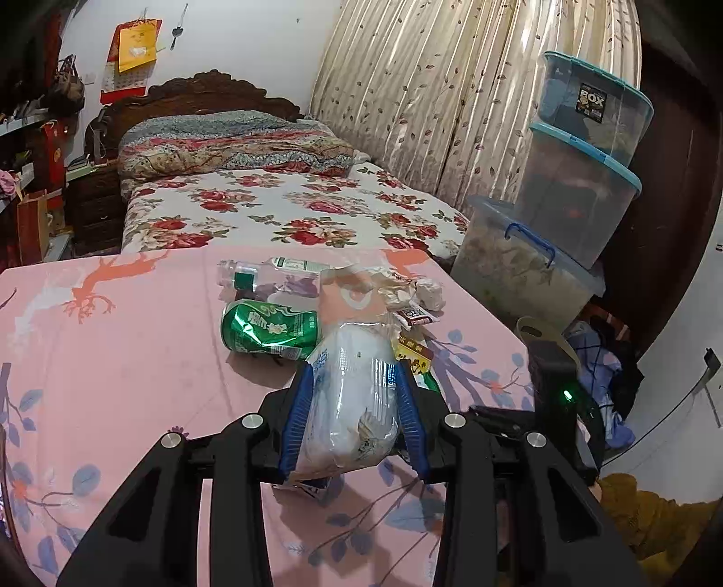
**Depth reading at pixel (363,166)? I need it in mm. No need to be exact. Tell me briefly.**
It's roughly 1620 mm from the lens.

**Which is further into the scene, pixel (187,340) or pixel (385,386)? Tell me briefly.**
It's pixel (187,340).

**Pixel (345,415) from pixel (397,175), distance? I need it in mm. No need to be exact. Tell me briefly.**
Approximately 1852 mm.

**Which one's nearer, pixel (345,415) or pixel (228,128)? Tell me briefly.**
Pretty sure it's pixel (345,415).

